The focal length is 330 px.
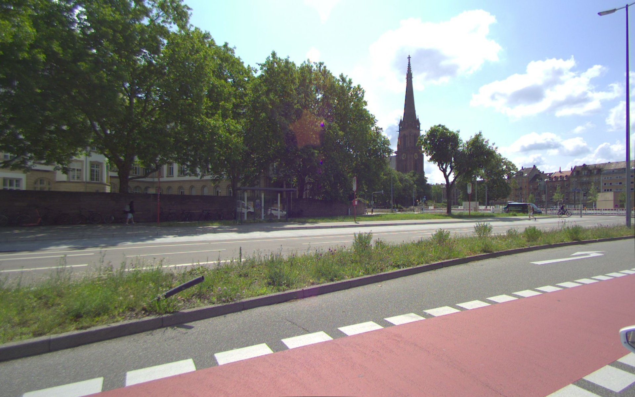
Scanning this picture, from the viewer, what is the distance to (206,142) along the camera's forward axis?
22.5 m

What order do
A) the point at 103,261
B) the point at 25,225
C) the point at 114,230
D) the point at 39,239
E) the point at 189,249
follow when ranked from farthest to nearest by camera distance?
1. the point at 25,225
2. the point at 114,230
3. the point at 39,239
4. the point at 189,249
5. the point at 103,261

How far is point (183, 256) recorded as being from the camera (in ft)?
30.1

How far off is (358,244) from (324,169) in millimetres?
30084

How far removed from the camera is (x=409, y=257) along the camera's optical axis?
23.7ft

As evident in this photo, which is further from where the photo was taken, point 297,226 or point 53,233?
point 297,226

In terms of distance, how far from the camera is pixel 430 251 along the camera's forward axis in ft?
27.2

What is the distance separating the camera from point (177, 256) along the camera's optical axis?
952 cm

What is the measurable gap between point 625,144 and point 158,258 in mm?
23849

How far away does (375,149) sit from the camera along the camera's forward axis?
53079 millimetres

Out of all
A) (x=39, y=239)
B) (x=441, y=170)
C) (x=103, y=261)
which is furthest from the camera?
(x=441, y=170)

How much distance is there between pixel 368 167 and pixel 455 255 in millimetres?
41634

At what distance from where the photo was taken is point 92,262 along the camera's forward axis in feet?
27.2

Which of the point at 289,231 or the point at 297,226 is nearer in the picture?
the point at 289,231

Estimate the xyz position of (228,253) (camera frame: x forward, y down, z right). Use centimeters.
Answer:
(1000, 157, -280)

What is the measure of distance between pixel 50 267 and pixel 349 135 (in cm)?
3414

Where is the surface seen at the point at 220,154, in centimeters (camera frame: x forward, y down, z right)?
(2590, -354, -795)

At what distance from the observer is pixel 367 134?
4155cm

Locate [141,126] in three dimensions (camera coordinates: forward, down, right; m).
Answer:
(21.61, -4.77, -11.84)

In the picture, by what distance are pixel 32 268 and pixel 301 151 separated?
26635 mm

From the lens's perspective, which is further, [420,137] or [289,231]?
[420,137]

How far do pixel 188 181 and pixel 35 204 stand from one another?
135 feet

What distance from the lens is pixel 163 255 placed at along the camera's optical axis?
9.65m
